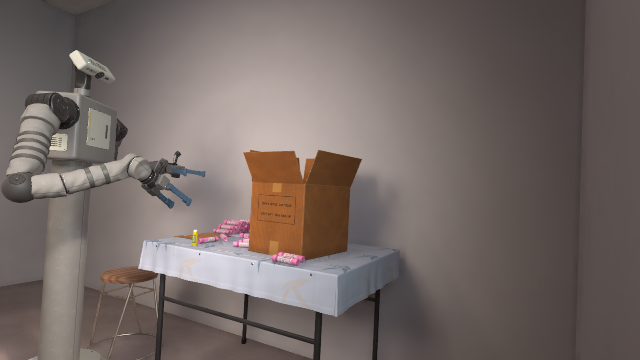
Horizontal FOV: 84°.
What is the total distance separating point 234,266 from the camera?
4.571 feet

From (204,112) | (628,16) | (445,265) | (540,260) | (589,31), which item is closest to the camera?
(628,16)

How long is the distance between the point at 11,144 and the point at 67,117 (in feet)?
7.821

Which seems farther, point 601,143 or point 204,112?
point 204,112

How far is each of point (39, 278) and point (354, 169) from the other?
334.6 cm

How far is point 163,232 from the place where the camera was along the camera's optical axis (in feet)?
8.841

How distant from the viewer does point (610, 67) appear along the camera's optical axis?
1.017 meters

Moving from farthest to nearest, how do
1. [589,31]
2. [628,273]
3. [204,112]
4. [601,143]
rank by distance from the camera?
[204,112] → [589,31] → [601,143] → [628,273]

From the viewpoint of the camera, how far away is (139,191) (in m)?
2.861

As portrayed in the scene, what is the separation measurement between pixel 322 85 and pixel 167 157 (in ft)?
4.564

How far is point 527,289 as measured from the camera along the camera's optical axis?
152.9 centimetres

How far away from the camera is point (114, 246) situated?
9.803 feet

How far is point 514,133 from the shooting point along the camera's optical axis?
1.582 m

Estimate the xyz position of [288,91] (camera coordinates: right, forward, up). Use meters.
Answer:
(-0.194, 2.194, 0.545)

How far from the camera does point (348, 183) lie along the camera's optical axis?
1635mm

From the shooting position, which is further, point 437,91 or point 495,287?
point 437,91

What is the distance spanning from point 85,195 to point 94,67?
559 mm

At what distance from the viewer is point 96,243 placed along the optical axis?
3.119 m

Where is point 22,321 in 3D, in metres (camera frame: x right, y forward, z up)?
(-1.951, 2.336, -0.928)

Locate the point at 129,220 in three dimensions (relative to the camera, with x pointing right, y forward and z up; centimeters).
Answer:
(-155.4, 290.6, -33.0)

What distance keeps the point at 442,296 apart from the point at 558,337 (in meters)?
0.469

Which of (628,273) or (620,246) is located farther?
(620,246)

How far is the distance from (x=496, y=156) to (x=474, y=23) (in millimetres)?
642
